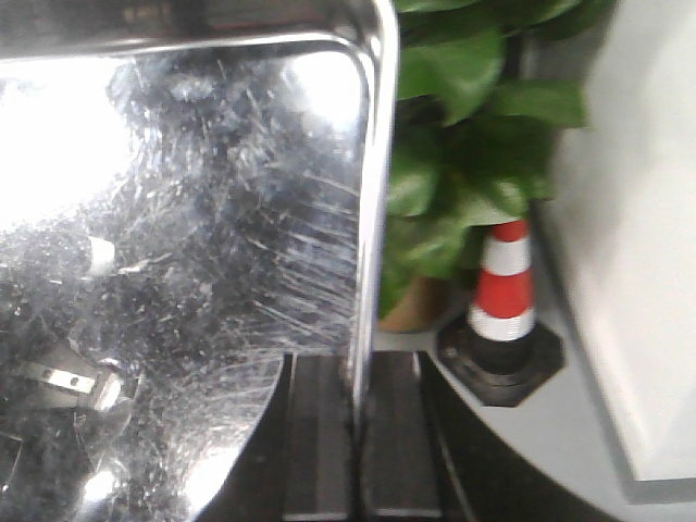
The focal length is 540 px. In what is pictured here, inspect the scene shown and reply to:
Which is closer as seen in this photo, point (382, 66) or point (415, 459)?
point (415, 459)

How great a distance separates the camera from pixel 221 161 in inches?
6.18

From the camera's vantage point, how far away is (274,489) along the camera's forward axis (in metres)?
0.081

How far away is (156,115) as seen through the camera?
0.160m

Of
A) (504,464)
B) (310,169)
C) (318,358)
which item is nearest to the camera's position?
(504,464)

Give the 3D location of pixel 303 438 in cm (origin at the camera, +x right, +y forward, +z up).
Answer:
(-0.8, 9.6, -3.5)

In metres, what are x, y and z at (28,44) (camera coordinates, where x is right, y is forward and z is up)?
(-0.103, 0.175, 0.064)

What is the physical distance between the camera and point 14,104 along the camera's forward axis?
0.573 feet

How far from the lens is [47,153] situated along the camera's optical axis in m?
0.171

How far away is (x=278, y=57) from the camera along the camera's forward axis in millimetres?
159

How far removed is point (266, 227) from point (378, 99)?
0.049 m

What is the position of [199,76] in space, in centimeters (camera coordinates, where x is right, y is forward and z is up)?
(-4.5, 16.3, 5.0)

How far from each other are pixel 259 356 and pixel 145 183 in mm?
63

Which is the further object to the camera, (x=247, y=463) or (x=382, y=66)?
(x=382, y=66)

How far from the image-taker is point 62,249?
170 mm

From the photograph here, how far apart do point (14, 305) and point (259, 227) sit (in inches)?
3.47

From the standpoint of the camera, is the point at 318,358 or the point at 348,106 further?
the point at 348,106

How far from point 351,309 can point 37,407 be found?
0.110 meters

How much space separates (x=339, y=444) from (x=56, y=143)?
0.134 meters

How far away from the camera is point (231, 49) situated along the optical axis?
0.164m

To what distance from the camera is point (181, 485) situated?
0.167 metres

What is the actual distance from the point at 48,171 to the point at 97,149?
20mm

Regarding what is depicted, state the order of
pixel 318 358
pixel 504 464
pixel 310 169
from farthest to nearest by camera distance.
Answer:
pixel 310 169 → pixel 318 358 → pixel 504 464
